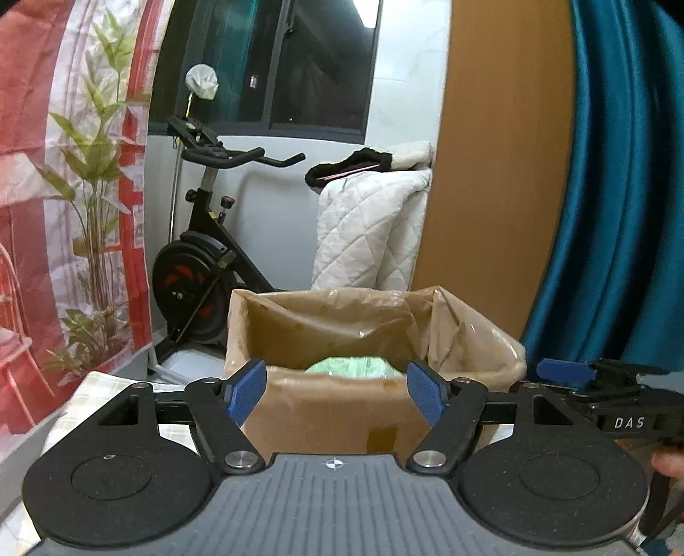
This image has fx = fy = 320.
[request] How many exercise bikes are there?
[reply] One
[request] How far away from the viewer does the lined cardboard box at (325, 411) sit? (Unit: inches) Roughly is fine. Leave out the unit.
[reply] 9
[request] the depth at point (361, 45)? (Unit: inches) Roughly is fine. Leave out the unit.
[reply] 46
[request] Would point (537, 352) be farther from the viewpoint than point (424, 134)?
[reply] No
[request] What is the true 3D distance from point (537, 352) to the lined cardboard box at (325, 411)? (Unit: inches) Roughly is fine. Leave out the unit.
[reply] 26
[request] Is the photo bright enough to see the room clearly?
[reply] Yes, the room is lit well enough to see clearly.
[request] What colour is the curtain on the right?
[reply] The curtain on the right is teal blue.
